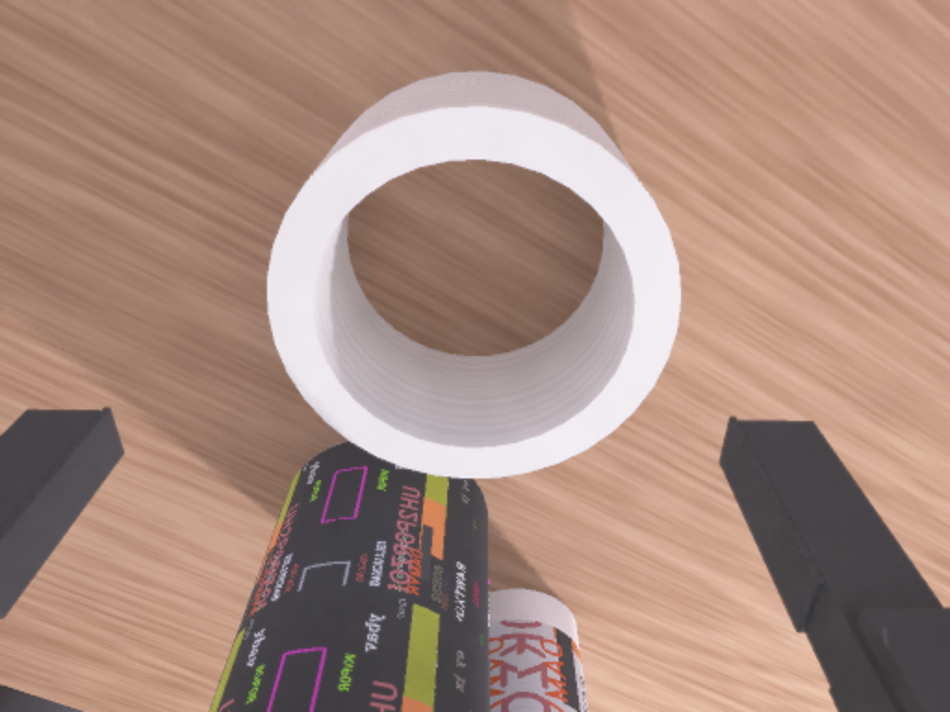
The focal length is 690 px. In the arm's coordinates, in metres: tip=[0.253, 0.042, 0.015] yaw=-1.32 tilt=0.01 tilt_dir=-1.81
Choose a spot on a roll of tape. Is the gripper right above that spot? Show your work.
Roll of tape: at (457, 392)
Spot straight below the gripper: (447, 222)
Gap right in the image ≈ 0.003 m
Gap up in the image ≈ -0.044 m
Image right, in the arm's axes = (cos(yaw), sin(yaw)) = (cos(-1.32), sin(-1.32)) = (0.248, -0.969)
Image up, in the arm's axes = (-sin(yaw), cos(yaw)) = (0.969, 0.248)
Move = gap right × image right + gap up × image up = 0.003 × (0.248, -0.969) + (-0.044) × (0.969, 0.248) = (-0.042, -0.014) m
Goal = tip + move = (0.253, 0.042) + (-0.042, -0.014) = (0.211, 0.028) m
Distance to move = √((-0.042)² + (-0.014)²) = 0.044 m
Lined up (within 0.02 m)? 0.044 ≥ 0.02, so no
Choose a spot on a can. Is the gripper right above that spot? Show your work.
Can: at (368, 596)
Spot straight below the gripper: (447, 222)
Gap right in the image ≈ -0.018 m
Gap up in the image ≈ -0.075 m
Image right, in the arm's axes = (cos(yaw), sin(yaw)) = (cos(-1.32), sin(-1.32)) = (0.248, -0.969)
Image up, in the arm's axes = (-sin(yaw), cos(yaw)) = (0.969, 0.248)
Move = gap right × image right + gap up × image up = -0.018 × (0.248, -0.969) + (-0.075) × (0.969, 0.248) = (-0.077, -0.001) m
Goal = tip + move = (0.253, 0.042) + (-0.077, -0.001) = (0.176, 0.041) m
Distance to move = √((-0.077)² + (-0.001)²) = 0.077 m
Lined up (within 0.02 m)? 0.077 ≥ 0.02, so no
